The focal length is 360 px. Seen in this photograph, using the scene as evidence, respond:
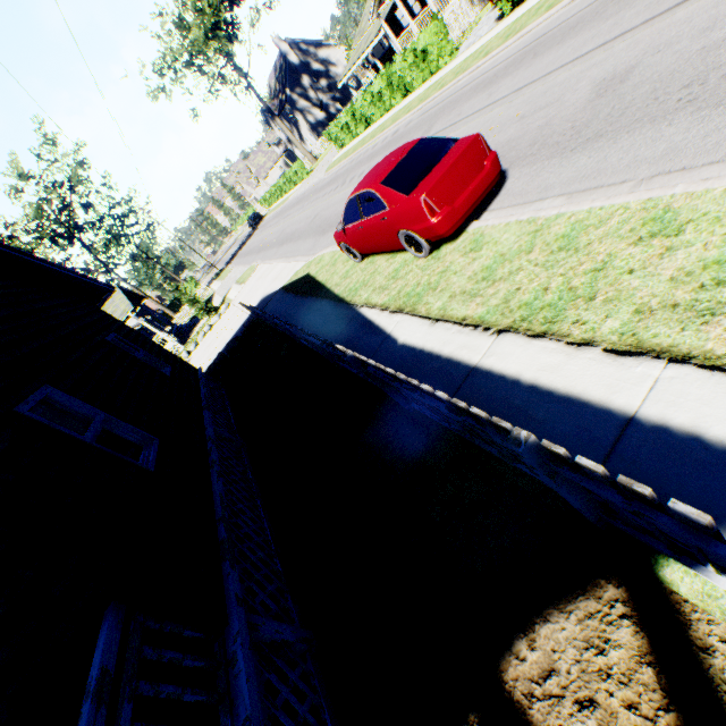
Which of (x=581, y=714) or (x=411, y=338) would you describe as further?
(x=411, y=338)

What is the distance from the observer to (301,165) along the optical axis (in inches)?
1519

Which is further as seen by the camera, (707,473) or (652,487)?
(652,487)

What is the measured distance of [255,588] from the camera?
4.09 m

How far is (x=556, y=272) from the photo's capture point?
170 inches

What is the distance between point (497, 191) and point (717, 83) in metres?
3.00

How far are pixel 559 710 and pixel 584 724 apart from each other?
141 mm

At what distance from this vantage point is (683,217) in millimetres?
3537

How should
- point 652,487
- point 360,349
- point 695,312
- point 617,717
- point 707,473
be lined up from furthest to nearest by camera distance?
1. point 360,349
2. point 695,312
3. point 652,487
4. point 707,473
5. point 617,717

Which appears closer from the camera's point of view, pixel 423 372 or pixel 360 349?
pixel 423 372

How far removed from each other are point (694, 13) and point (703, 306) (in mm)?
6105

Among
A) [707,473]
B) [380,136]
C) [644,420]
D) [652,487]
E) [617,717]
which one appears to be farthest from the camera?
[380,136]

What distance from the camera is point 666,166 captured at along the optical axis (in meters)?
4.23

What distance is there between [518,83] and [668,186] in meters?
7.70

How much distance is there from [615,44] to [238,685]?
10986mm

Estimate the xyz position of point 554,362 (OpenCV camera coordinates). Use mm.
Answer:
(1911, -6, 3629)

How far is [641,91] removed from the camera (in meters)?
5.41

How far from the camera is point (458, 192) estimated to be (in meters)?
6.06

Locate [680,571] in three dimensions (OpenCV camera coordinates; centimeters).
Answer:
(191, 125, 218)

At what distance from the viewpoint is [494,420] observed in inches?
88.0

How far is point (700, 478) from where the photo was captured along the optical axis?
234 centimetres

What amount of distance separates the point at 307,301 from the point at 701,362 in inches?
379

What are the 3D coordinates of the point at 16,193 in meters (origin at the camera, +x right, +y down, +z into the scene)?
(-27.48, -13.45, 28.78)
